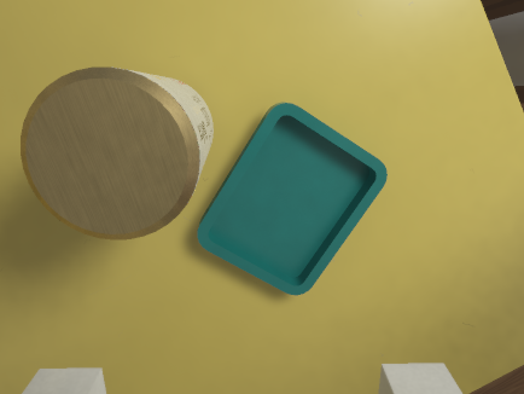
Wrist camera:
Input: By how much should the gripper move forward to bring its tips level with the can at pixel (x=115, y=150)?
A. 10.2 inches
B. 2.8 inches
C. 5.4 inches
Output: B.
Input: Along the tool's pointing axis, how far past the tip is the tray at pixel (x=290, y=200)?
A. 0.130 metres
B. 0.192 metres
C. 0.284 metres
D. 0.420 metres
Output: B.
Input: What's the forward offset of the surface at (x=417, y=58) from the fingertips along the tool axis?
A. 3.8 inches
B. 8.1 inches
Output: B.
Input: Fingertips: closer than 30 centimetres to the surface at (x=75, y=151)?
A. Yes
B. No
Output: A.
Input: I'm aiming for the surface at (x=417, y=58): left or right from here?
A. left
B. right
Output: B.
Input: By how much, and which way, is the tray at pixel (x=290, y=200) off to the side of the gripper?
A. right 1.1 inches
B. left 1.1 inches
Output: A.
